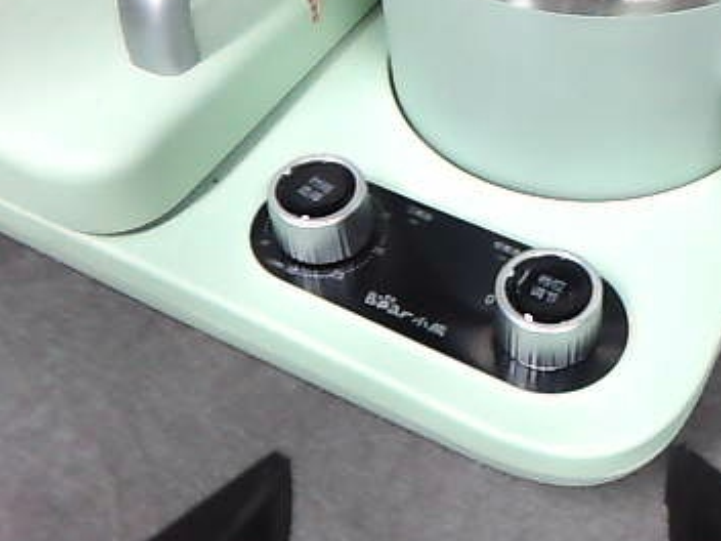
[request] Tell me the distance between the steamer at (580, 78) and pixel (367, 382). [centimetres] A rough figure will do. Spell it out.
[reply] Eleven centimetres
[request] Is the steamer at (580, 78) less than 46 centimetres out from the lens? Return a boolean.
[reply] True
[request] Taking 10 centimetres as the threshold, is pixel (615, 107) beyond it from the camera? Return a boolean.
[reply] True
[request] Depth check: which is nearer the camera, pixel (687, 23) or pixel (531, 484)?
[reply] Pixel (687, 23)
